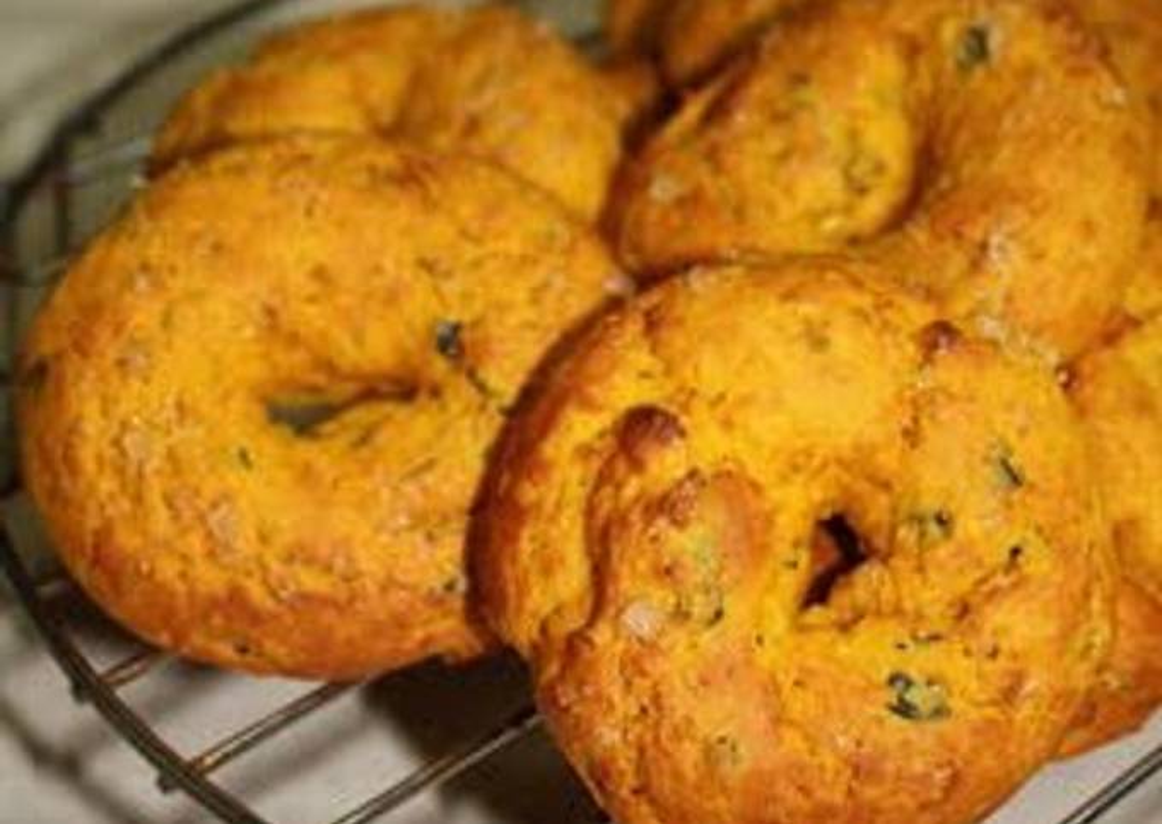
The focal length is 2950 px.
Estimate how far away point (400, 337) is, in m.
0.468
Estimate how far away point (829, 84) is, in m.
0.476
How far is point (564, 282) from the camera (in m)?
0.464
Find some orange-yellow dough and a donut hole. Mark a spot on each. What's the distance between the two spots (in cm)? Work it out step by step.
Orange-yellow dough: at (296, 395), depth ~ 47.8 cm
Donut hole: at (330, 406), depth ~ 48.4 cm
Gap across the image ~ 0.5 cm
Depth gap = 48.4 - 47.8 = 0.6 cm
Total distance = sqrt(gap across the image**2 + depth gap**2) = sqrt(0.5**2 + 0.6**2) = 0.8 cm
